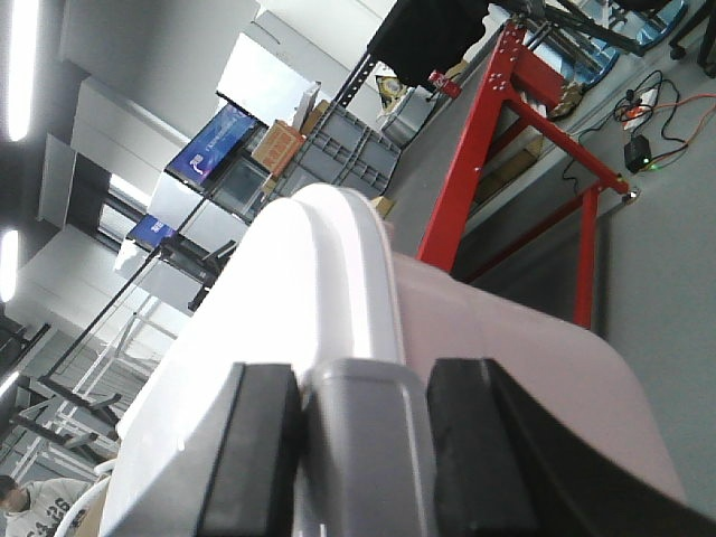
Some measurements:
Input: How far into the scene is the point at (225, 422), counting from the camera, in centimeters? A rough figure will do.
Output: 9
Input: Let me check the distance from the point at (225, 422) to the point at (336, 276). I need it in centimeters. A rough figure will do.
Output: 8
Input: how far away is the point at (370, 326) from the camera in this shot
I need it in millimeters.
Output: 149
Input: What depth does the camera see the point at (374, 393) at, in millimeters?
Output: 101
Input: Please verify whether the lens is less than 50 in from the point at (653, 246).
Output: No.
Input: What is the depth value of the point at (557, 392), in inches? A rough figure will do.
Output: 9
